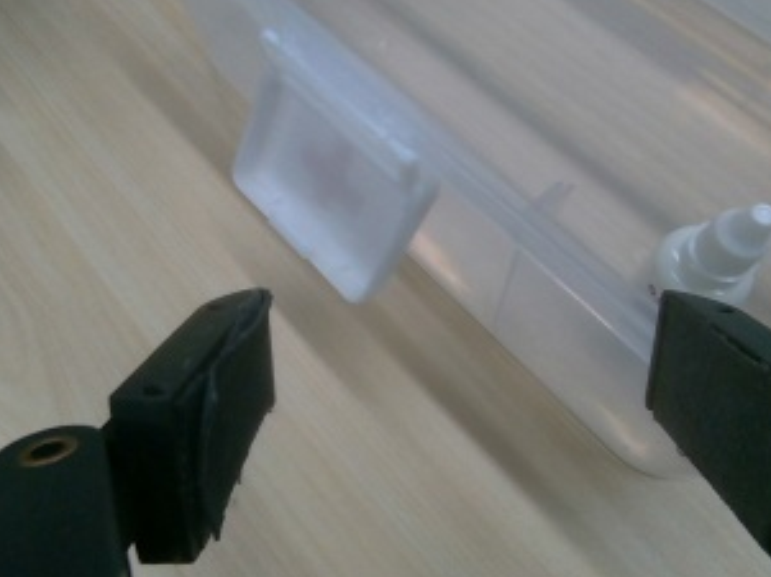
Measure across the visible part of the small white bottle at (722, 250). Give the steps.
Actual span ≈ 3.1 cm
Edge pixels: (663, 245), (765, 255)
Span in pixels = √((765 − 663)² + (255 − 245)²) = 102 px
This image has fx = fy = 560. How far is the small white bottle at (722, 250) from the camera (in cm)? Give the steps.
Distance from the camera = focal length × actual span / span in pixels = 560 × 3.1 / 102 = 17.0 cm
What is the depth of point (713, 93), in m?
0.26
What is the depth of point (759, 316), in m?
0.23
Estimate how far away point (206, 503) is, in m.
0.07
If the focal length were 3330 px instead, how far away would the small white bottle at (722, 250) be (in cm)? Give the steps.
Distance from the camera = focal length × actual span / span in pixels = 3330 × 3.1 / 102 = 101.2 cm
